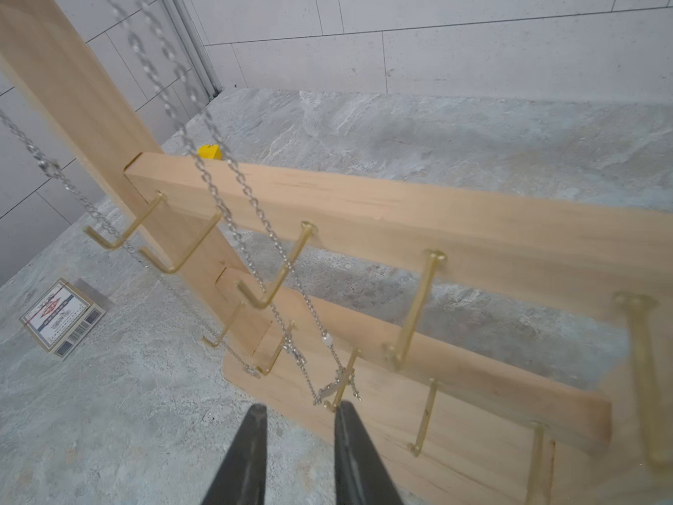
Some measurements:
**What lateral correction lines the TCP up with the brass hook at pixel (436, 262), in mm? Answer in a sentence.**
With respect to the gripper tips, the lateral displacement of the brass hook at pixel (436, 262) is 36 millimetres right.

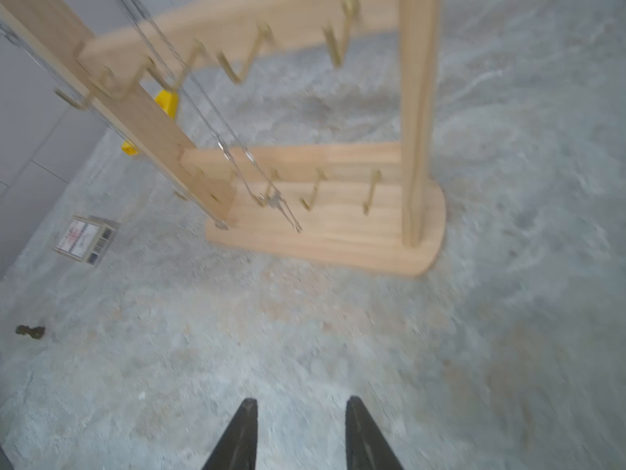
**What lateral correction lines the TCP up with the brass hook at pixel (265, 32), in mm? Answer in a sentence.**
With respect to the gripper tips, the lateral displacement of the brass hook at pixel (265, 32) is 17 millimetres left.

